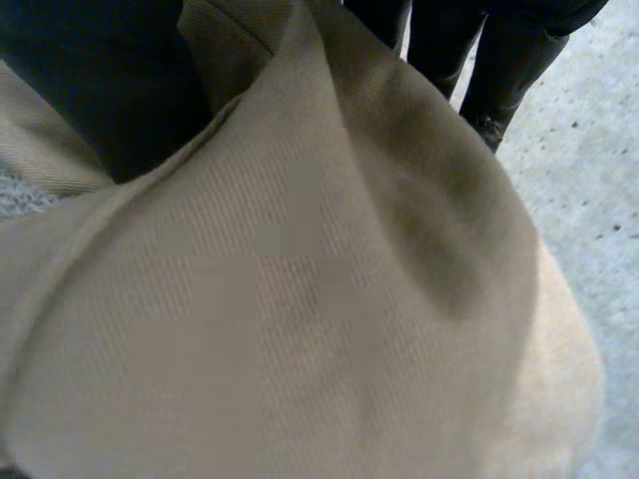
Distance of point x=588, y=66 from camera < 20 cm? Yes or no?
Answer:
no
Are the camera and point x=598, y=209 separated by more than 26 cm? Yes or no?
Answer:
yes
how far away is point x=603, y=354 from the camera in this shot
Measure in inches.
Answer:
approximately 16.7 in
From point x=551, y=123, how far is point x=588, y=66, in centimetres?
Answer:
approximately 8.7 cm
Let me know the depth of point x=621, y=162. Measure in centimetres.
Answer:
approximately 45.7 cm
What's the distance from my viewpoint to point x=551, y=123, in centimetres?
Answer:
approximately 48.6 cm
